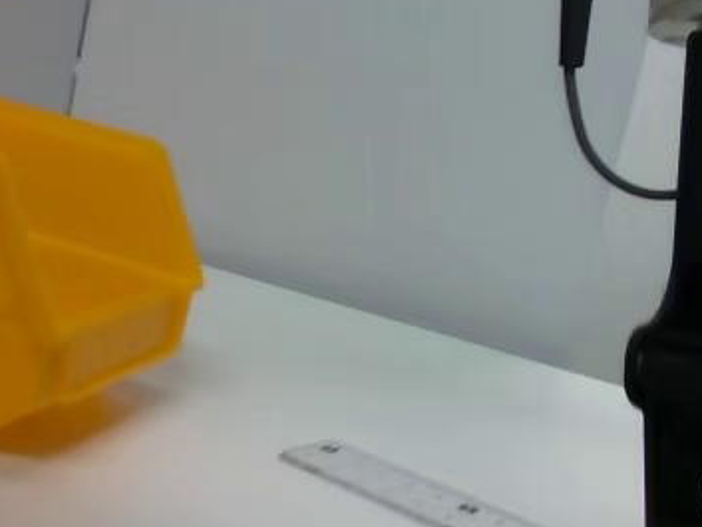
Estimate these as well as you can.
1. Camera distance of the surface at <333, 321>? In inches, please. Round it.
32
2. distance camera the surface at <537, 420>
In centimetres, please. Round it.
70
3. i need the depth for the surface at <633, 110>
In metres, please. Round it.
0.86
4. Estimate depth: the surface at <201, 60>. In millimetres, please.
890
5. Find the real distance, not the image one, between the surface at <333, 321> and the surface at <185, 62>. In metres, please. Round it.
0.23
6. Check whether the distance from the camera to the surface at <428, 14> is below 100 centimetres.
yes
